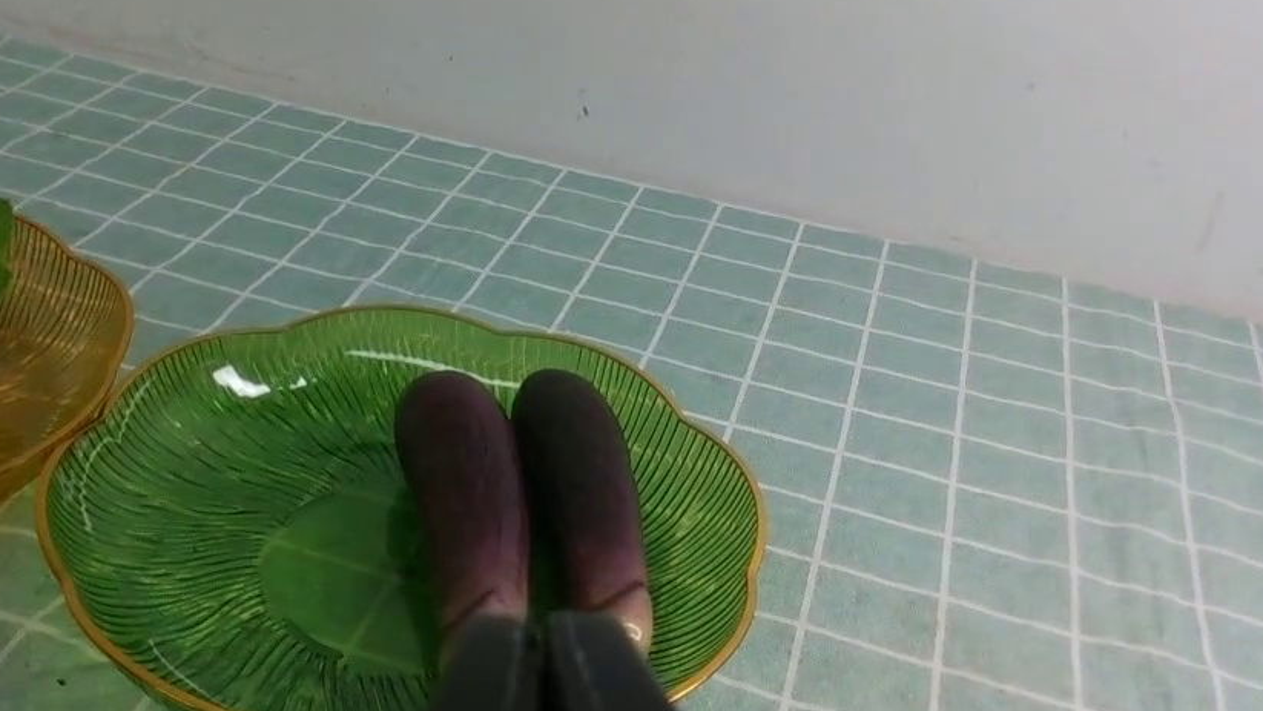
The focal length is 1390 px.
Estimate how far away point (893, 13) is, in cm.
76.3
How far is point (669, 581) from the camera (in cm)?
51.0
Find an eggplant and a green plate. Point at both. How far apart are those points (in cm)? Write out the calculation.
Eggplant: pixel (579, 481), depth ≈ 50.8 cm
Green plate: pixel (224, 512), depth ≈ 53.0 cm
Difference across the image ≈ 13.4 cm
Depth difference = 53.0 − 50.8 = 2.2 cm
Distance = √(difference across the image² + depth difference²) = √(13.4² + 2.2²) = 13.6 cm
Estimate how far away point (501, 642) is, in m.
0.108
